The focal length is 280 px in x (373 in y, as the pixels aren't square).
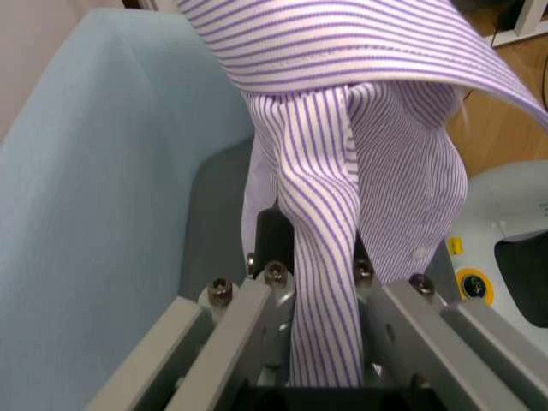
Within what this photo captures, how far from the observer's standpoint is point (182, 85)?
667 millimetres

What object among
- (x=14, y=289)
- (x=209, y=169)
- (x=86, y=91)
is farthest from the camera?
(x=209, y=169)

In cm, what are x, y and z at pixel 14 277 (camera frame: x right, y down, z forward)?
(-32.8, 6.8, 35.1)

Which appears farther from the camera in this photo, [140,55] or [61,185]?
[140,55]

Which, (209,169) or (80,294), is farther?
(209,169)

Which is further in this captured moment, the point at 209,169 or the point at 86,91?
the point at 209,169

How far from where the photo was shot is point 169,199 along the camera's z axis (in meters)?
0.697

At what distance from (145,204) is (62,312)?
0.242 m

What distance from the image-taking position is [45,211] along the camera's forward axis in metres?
0.401

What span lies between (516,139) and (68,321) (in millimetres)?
1444

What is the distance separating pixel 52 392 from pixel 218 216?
433 mm

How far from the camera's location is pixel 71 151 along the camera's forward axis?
0.455 meters

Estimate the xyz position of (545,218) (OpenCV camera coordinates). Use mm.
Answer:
(681, 23, 684)

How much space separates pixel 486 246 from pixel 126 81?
90.7 cm

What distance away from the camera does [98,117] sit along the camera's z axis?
0.517 m

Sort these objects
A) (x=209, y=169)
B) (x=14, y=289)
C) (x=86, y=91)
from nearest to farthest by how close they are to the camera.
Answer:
(x=14, y=289) < (x=86, y=91) < (x=209, y=169)

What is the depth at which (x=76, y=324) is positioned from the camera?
0.411m

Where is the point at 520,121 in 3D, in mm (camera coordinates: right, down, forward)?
(978, -252, 1083)

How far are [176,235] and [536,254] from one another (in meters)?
0.880

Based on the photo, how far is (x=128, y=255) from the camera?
1.740 feet

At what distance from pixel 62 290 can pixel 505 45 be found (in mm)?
1803

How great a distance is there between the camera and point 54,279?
1.287 ft

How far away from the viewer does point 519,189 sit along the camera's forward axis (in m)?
0.730
